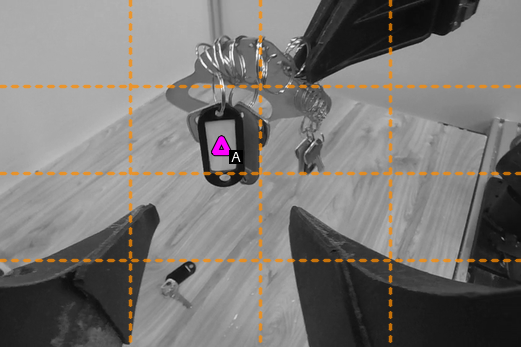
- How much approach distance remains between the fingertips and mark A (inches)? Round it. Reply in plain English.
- 1 inch along the approach axis.
